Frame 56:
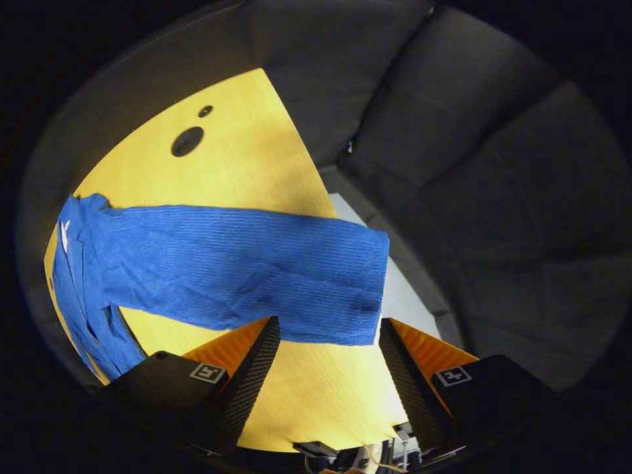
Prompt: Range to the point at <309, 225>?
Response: Roughly 7.8 inches from the viewpoint.

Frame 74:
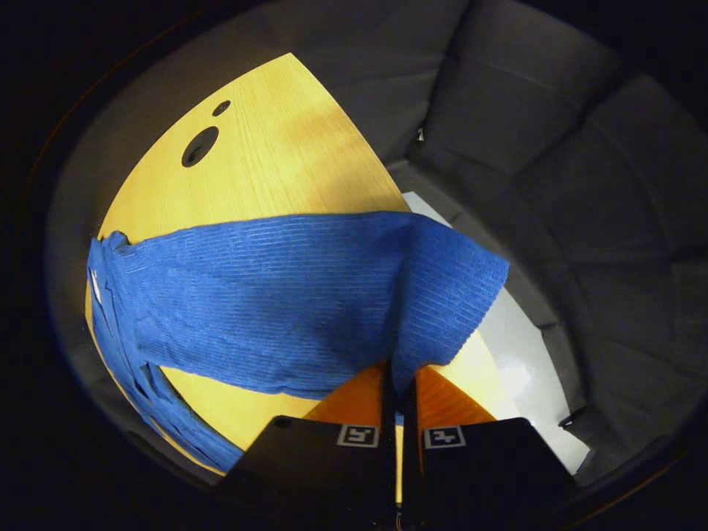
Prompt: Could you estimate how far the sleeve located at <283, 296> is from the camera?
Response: The sleeve located at <283, 296> sits about 5.8 inches away.

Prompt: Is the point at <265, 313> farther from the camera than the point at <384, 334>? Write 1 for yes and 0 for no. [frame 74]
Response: 1

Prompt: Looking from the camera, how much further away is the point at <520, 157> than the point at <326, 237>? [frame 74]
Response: The point at <520, 157> is farther by 10.4 inches.

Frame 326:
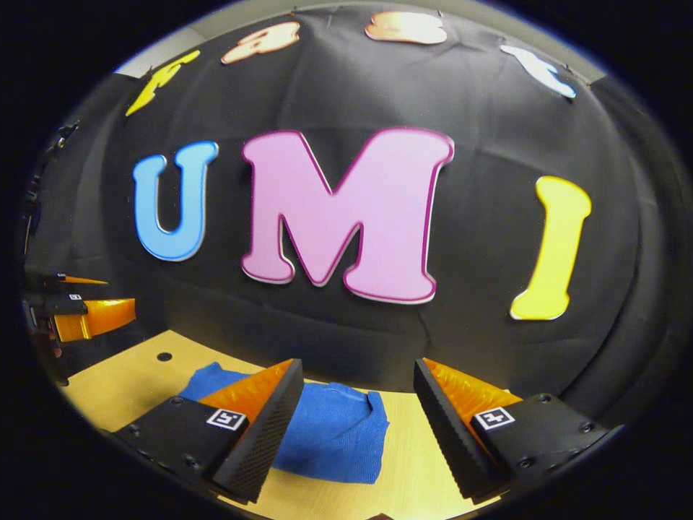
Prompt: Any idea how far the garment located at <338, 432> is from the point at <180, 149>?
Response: That's roughly 31.4 inches.

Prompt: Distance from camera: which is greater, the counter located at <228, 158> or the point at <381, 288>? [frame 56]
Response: The counter located at <228, 158>, it's more distant.

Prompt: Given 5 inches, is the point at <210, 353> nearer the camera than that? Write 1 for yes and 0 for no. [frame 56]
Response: 1

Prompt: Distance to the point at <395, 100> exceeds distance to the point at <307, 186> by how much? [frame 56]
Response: Something like 7.7 inches.

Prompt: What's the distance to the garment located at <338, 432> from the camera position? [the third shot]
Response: About 11.7 inches.

